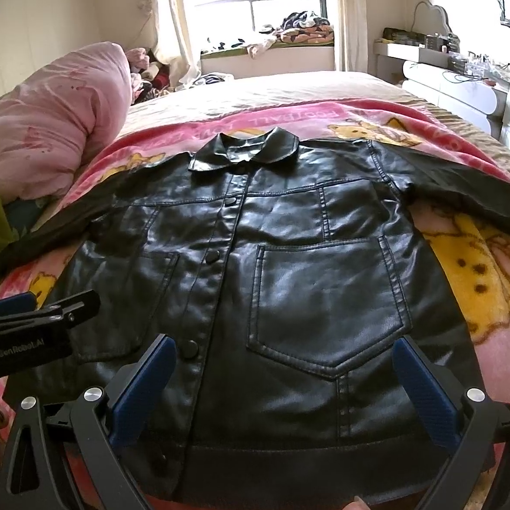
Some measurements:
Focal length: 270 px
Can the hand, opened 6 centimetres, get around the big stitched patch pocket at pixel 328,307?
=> No.
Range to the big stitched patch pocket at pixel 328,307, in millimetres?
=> Approx. 217 millimetres.
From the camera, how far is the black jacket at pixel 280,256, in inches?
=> Approx. 10.8 inches.
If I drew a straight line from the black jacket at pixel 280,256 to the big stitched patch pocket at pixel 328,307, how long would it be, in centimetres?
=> Approx. 8.3 centimetres.
